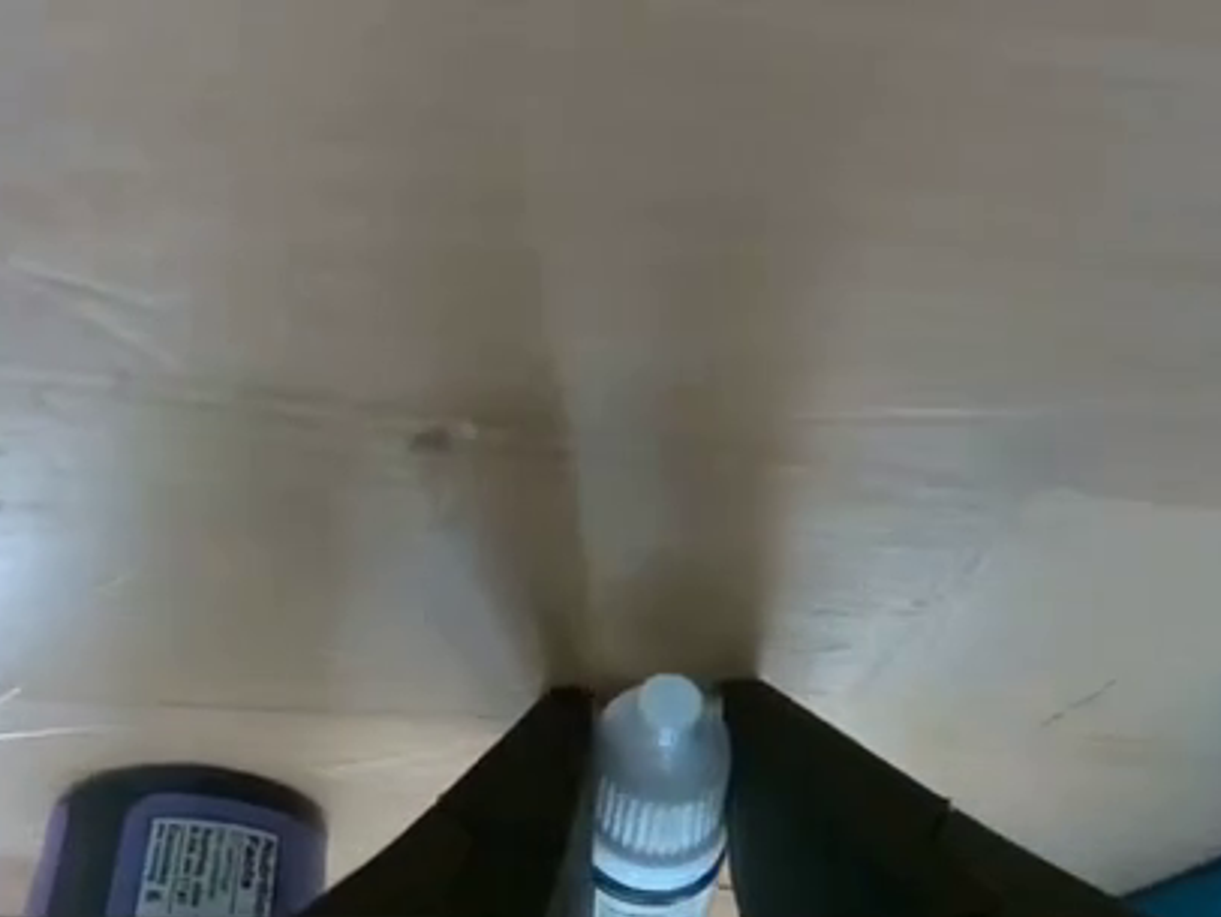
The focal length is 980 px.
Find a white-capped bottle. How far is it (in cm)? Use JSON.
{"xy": [663, 732], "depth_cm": 9.2}
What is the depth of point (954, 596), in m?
0.09
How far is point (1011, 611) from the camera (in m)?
0.09
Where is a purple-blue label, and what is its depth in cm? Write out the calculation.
Pixel: (221, 861)
Edges: (118, 858), (323, 858)
Span in pixels = 323 - 118 = 205 px
Actual span ~ 2.4 cm
Depth = focal length * actual span / span in pixels = 980 * 2.4 / 205 = 11.5 cm
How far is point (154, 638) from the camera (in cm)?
9.4
